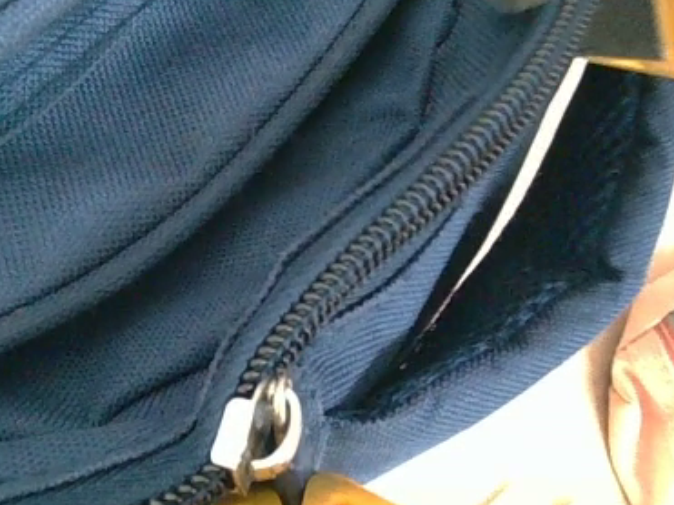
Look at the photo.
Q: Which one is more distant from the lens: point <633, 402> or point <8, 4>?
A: point <633, 402>
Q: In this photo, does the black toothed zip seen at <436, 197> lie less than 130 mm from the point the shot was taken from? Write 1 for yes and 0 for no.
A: 1
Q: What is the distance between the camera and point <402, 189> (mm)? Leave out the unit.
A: 89
